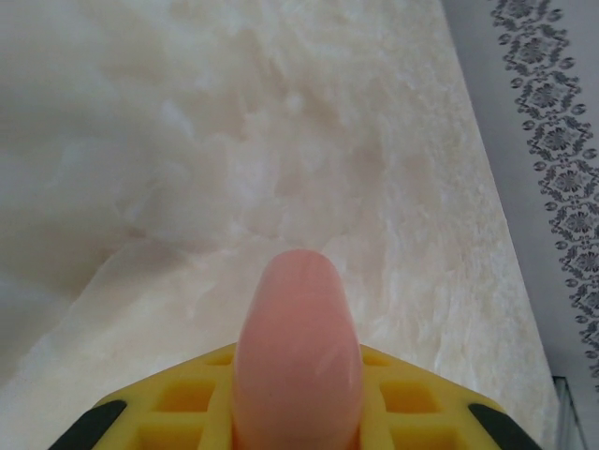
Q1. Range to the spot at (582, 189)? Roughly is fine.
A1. 49 cm

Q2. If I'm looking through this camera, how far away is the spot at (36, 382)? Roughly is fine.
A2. 10 cm

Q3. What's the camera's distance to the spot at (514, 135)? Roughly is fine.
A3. 51 cm

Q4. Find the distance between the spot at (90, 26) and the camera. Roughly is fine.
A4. 13 cm

